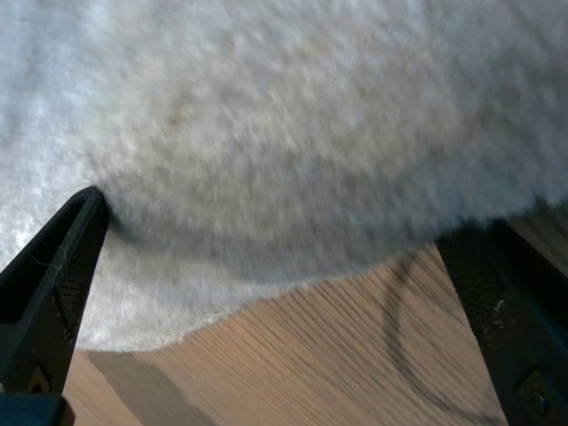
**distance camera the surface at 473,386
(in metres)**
0.153 metres

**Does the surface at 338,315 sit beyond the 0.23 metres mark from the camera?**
no

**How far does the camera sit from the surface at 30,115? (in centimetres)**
16.0 centimetres

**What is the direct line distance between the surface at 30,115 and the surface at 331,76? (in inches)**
5.1 inches

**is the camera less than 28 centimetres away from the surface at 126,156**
yes

